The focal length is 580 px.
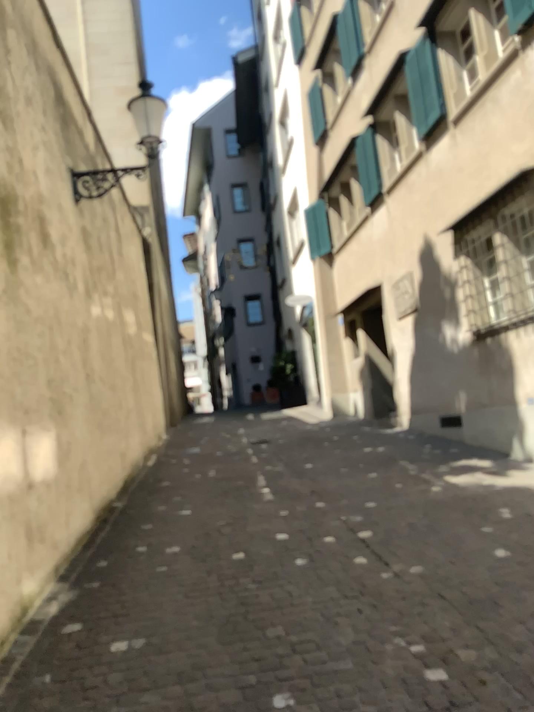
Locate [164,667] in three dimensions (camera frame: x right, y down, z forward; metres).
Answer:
(-0.51, 1.54, 2.87)

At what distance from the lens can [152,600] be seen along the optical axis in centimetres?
366

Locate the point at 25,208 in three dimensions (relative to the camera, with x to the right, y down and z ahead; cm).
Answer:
(-190, -113, 455)

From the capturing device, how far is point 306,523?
4.98 m

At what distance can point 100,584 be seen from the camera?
13.0 feet

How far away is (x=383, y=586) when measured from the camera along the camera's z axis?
3600 mm

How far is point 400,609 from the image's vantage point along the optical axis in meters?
3.28

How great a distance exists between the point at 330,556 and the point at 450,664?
1.55 meters

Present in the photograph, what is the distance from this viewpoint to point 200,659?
2.92m

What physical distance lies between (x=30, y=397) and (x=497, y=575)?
3.32 m

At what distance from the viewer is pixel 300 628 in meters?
3.15

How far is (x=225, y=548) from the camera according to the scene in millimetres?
4520

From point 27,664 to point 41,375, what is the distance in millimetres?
2065

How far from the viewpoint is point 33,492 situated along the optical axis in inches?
152

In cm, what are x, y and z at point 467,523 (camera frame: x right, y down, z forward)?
(157, 133, 460)
